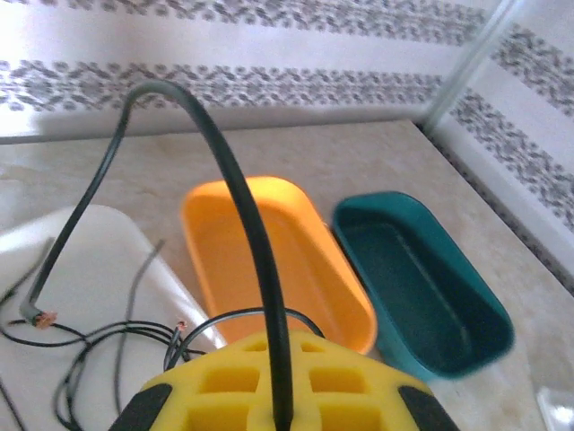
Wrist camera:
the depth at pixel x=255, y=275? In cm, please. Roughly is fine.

43 cm

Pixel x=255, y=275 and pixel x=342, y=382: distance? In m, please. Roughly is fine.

0.36 m

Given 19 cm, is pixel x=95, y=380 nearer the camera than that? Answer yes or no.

no

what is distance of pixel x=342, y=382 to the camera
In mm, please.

73 mm

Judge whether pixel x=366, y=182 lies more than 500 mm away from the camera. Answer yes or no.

yes

